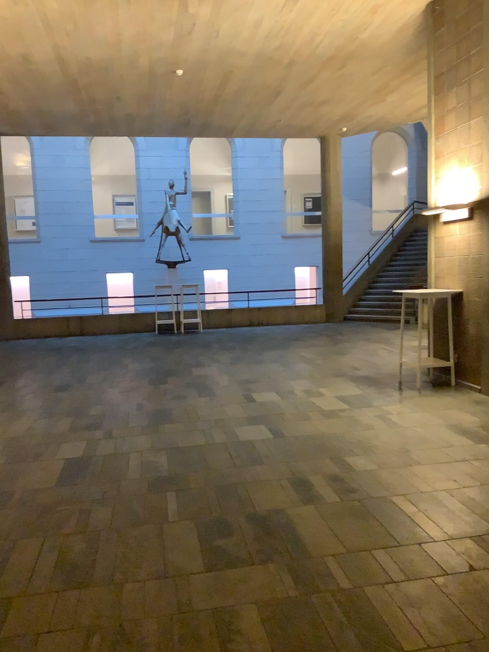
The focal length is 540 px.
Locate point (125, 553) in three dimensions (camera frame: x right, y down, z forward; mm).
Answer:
(-642, 1265, 2934)

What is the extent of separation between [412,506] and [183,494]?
149 cm

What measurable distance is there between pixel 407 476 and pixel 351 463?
441 millimetres

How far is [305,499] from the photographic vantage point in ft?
11.6

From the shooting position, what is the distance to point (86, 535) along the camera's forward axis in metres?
3.14

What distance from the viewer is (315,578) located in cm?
264

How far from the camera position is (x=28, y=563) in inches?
112

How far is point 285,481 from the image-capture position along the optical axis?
3836 mm

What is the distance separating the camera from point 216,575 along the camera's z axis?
2.69 m

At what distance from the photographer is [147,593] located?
8.43ft

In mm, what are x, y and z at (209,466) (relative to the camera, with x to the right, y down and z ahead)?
(-266, 1132, 4168)

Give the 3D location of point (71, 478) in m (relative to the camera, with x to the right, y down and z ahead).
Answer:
(-1.26, 1.17, 3.96)

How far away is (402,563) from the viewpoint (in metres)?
2.75

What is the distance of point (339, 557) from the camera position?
2.81m
